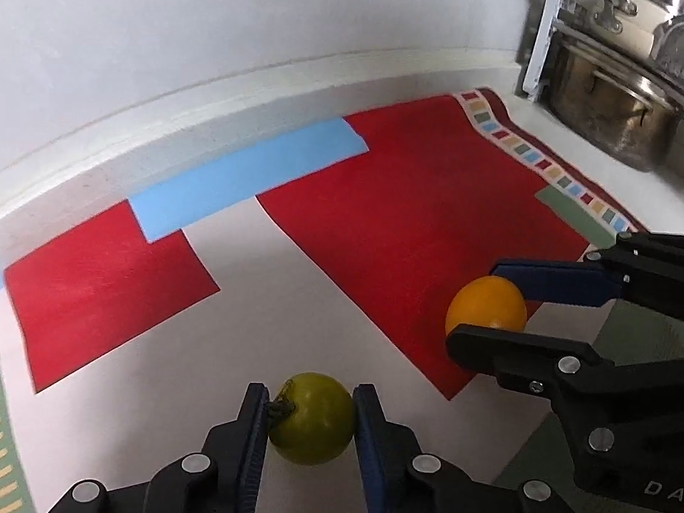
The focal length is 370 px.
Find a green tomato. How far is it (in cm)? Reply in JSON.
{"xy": [313, 411], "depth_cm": 10.4}
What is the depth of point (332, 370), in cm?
15.0
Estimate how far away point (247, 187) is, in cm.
20.9
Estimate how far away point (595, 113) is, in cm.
29.5
